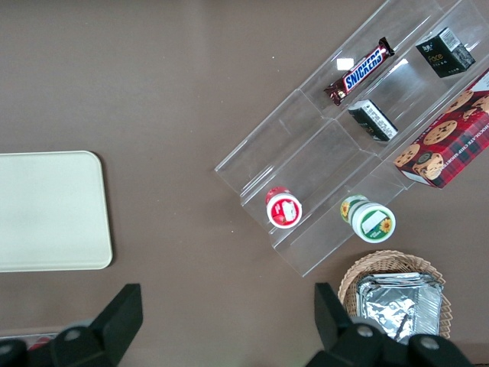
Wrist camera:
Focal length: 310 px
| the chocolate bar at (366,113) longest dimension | 8 centimeters |
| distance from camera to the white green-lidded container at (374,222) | 38 centimeters |
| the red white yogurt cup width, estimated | 6 centimeters |
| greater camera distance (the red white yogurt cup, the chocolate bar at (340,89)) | the chocolate bar |
